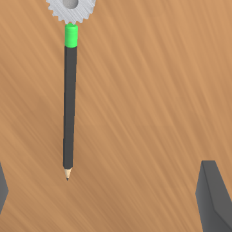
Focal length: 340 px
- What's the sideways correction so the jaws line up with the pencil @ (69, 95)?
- Best guess: 3.0 centimeters to the left.
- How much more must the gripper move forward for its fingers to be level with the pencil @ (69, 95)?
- It's 10.8 centimeters.
